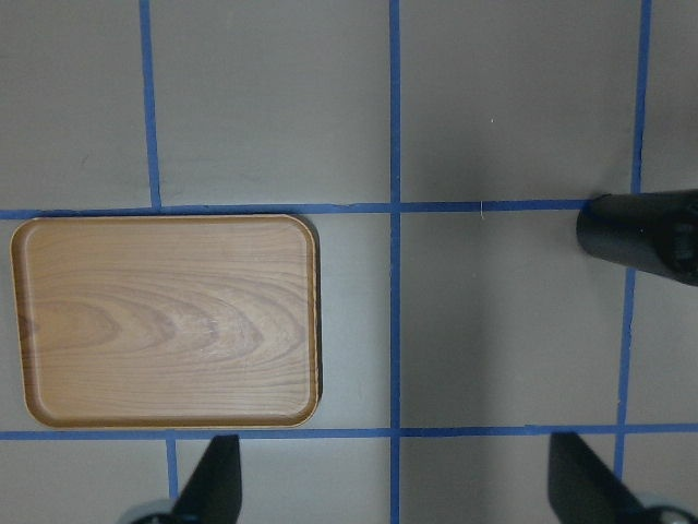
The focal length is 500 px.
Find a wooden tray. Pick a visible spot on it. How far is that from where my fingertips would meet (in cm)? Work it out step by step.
Where the fingertips would meet: at (391, 445), depth: about 16.0 cm
Wooden tray: at (158, 321), depth: about 52.6 cm
Ahead = object depth - fingertip depth = 52.6 - 16.0 = 36.6 cm
Right of the fingertips: about -21.5 cm
Down from the fingertips: about 0.4 cm
Total distance = sqrt(ahead^2 + right^2 + down^2) = sqrt(36.6^2 + (-21.5)^2 + 0.4^2) = 42.4 cm
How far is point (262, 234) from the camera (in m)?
0.514
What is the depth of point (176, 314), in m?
0.525
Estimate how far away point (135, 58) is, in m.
0.494
